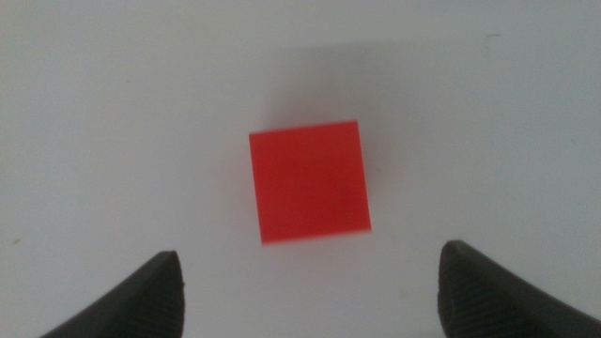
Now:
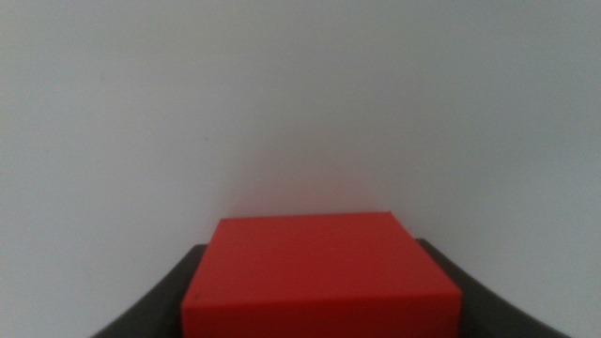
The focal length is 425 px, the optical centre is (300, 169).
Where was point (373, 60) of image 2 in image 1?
[344, 67]
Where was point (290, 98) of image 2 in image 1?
[300, 88]
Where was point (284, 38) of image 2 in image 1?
[295, 57]
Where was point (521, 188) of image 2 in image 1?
[435, 134]
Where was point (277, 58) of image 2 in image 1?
[292, 68]
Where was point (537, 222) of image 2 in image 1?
[447, 153]
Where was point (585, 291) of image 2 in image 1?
[484, 195]
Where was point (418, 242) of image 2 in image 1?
on the gripper
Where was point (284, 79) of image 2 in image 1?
[296, 79]
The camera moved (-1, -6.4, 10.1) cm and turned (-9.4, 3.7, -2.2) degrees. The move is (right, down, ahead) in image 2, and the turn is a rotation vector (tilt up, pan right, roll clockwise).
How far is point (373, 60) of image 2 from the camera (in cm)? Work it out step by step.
In image 1: (344, 67)
Lens distortion: small
With the camera's turn undone = (344, 67) rotated by (9.4, -3.7, 2.2) degrees = (323, -8)
Parallax in y = -8 - 60 = -68 px
Pixels from centre = -8 - 169 = -177 px
Depth = (focal length * move down - pixels from centre * move ahead) / parallax = (425 * (-6.4) - (-177) * 10.1) / (-68) = (-2720 - (-1787.7)) / (-68) = -932.3 / (-68) = 13.7 cm
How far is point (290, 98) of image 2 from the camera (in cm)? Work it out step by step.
In image 1: (300, 88)
Lens distortion: small
With the camera's turn undone = (300, 88) rotated by (9.4, -3.7, 2.2) degrees = (276, 12)
Parallax in y = 12 - 98 = -86 px
Pixels from centre = 12 - 169 = -157 px
Depth = (focal length * move down - pixels from centre * move ahead) / parallax = (425 * (-6.4) - (-157) * 10.1) / (-86) = (-2720 - (-1585.7)) / (-86) = -1134.3 / (-86) = 13.2 cm
